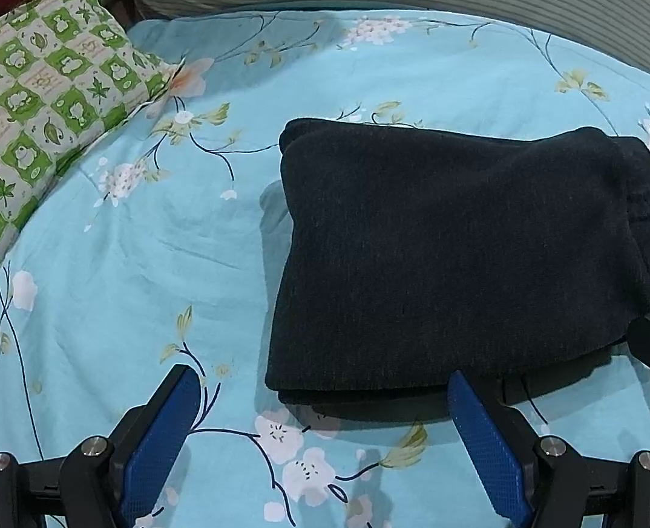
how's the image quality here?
fairly clear, a bit soft, with soft shadows
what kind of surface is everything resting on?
it's a light blue sheet with a floral print, which looks like it's on a bed.
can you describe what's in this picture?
a folded black piece of fabric lies on a blue floral sheet, with a green and white patterned cushion in the top left corner and two blue-padded gripper fingers at the bottom.
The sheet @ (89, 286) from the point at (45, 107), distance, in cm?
18.9
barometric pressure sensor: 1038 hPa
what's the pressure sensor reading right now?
the barometric pressure sensor reads 1038 hPa.
